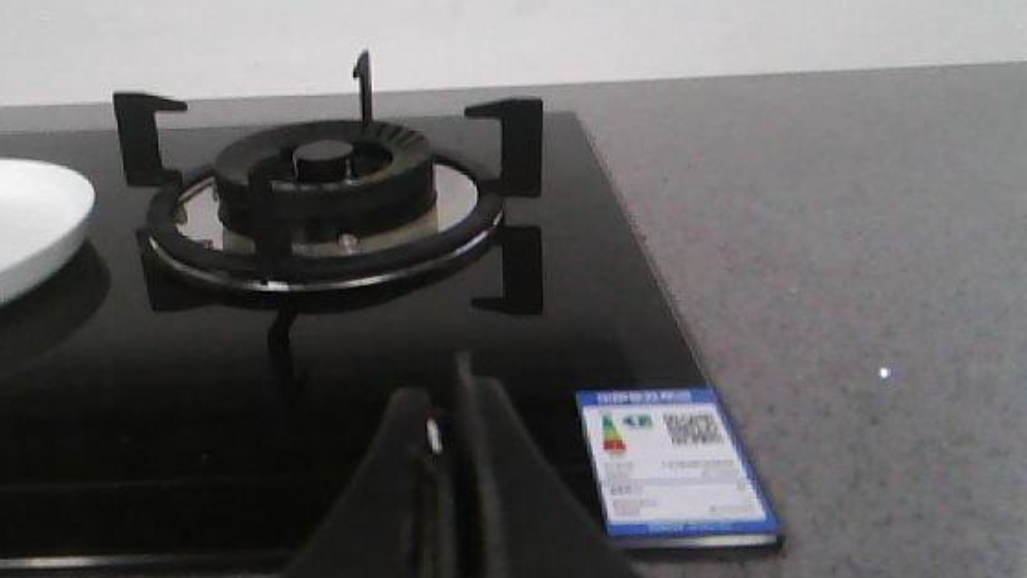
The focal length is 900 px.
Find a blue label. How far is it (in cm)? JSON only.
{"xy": [670, 462], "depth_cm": 27.2}
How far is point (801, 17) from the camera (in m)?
0.709
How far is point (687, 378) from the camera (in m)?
0.313
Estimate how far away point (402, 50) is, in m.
0.718
